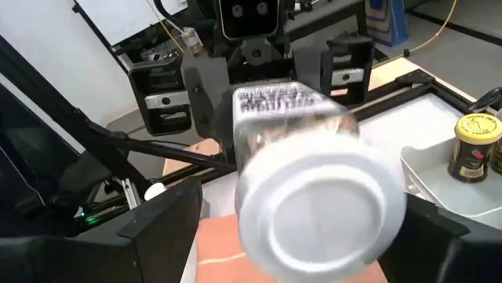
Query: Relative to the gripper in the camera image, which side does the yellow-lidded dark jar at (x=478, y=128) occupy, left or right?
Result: right
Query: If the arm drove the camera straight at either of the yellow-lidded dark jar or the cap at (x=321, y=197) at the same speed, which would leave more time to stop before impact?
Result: the yellow-lidded dark jar
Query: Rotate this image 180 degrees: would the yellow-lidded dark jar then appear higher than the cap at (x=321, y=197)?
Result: no
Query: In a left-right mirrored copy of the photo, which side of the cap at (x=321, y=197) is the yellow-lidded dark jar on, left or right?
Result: left
